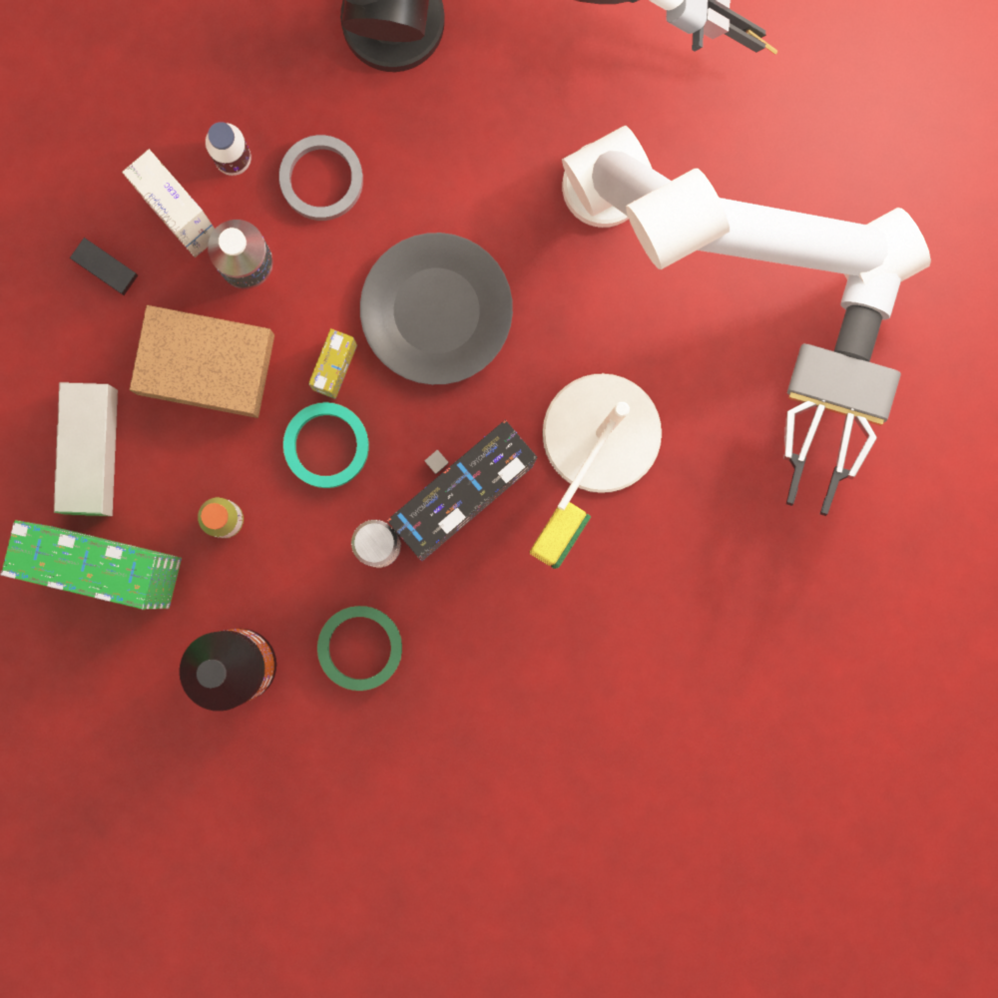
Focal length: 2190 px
[INFO] the plate located at (436, 308) camera range (cm): 267
[INFO] the box located at (91, 566) camera depth (cm): 244
[INFO] real distance the plate located at (436, 308) to the box located at (91, 566) (cm): 54
[INFO] the spot at pixel (608, 386) distance from lens (cm): 266
[INFO] Euclidean distance the spot at pixel (270, 486) to the sponge located at (560, 535) (cm): 45
